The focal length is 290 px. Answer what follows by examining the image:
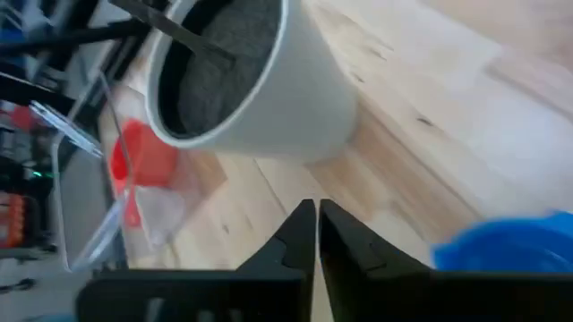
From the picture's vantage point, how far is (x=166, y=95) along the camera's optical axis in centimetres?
22.2

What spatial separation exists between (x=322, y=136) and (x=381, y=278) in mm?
183

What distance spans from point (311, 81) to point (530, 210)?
0.160 m

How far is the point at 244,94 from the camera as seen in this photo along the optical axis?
18.1 centimetres

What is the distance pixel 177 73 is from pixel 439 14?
0.729ft

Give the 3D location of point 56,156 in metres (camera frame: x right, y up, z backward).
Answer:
(-0.544, 0.012, -0.672)

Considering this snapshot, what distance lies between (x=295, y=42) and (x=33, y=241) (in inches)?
149.46

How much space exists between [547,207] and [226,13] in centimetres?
24.9

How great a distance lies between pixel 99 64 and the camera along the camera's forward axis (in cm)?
63.9

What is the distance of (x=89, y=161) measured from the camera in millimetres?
614

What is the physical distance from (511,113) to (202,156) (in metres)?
0.330

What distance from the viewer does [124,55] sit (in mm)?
586

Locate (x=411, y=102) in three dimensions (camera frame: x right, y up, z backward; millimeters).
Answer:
(100, 50, -241)

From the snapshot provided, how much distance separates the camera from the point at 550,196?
178mm

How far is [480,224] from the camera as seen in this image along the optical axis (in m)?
0.193

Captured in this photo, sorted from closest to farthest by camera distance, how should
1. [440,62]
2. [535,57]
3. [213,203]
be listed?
[535,57], [440,62], [213,203]

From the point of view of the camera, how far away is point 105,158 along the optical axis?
56.8 centimetres

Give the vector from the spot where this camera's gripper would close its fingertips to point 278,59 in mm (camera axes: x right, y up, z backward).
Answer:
(-16, 71, -39)

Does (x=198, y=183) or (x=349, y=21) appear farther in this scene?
(x=198, y=183)

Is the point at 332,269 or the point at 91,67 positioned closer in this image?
the point at 332,269

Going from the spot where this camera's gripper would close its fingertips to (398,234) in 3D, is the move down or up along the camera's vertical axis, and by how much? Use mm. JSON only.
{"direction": "down", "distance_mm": 37}

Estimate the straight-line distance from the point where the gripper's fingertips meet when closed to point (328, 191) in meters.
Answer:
0.160

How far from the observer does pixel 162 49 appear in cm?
22.6

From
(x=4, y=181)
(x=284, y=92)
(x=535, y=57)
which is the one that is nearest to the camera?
(x=284, y=92)

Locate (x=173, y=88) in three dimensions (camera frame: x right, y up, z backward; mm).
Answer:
(-91, 57, -227)

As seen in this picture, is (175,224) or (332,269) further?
(175,224)

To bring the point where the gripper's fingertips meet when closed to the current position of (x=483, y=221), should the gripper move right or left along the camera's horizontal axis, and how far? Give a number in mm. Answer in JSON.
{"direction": "right", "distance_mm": 119}
